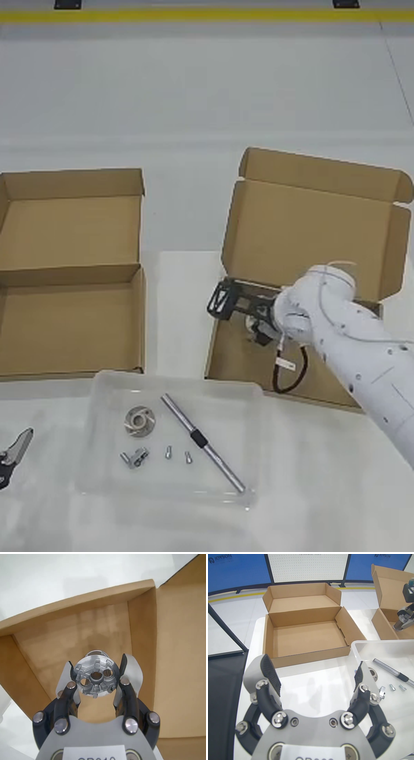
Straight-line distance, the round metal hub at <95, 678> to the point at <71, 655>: 9 cm.
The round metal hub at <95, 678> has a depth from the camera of 11 cm.
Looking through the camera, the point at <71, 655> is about 18 cm away.
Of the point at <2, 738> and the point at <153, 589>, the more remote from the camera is the point at <2, 738>.
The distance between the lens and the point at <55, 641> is 16 cm.
